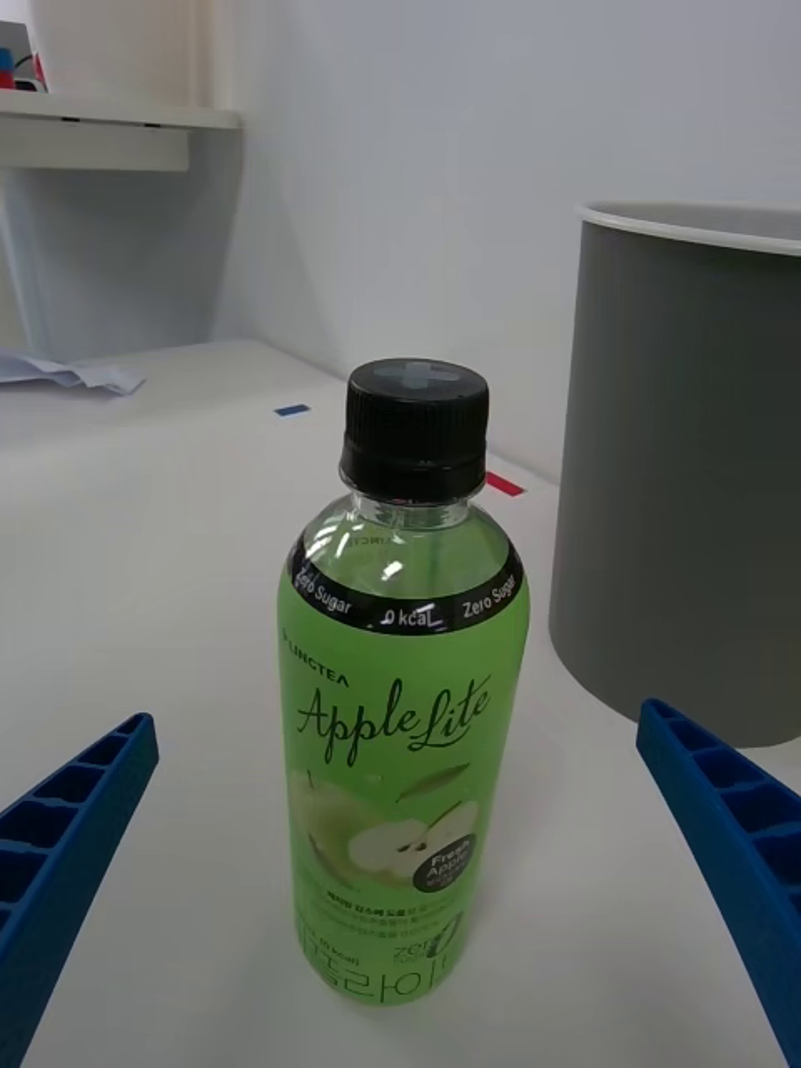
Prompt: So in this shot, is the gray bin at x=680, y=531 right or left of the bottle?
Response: Right

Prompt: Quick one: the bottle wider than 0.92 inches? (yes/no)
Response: Yes

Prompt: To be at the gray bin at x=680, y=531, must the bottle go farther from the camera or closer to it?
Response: Farther

